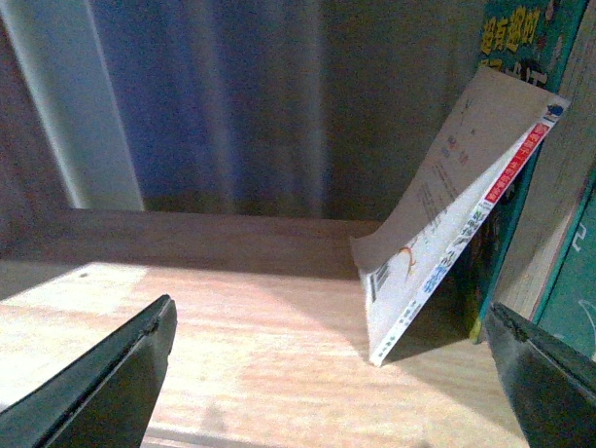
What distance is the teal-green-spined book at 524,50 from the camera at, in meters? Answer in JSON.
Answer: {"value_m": 0.243}
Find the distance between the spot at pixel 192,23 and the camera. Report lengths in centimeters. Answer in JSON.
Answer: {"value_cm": 52.4}
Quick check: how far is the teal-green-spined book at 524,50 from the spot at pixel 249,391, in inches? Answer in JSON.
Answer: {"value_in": 11.5}
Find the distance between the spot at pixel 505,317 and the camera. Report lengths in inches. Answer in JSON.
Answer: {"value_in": 3.7}
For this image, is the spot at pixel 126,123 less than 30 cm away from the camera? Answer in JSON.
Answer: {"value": false}
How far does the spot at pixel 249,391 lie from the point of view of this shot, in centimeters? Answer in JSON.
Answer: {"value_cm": 27.9}
